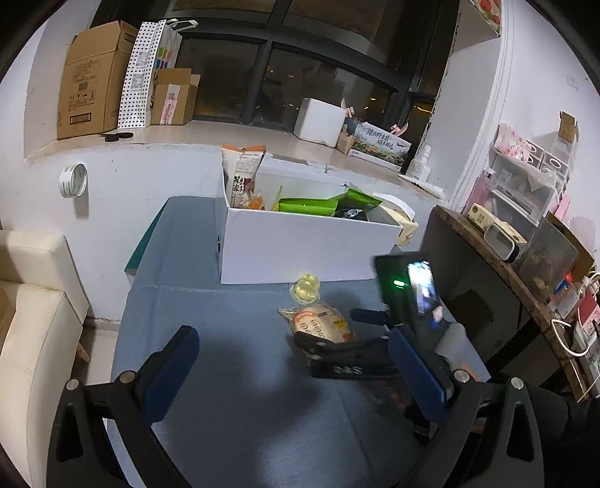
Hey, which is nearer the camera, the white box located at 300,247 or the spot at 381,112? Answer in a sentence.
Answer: The white box located at 300,247 sits closer.
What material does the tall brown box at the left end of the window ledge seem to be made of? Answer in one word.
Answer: Cardboard
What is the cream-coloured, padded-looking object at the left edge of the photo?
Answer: It appears to be a seat, such as a sofa or armchair.
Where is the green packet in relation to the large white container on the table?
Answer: The green packet is in the large white container.
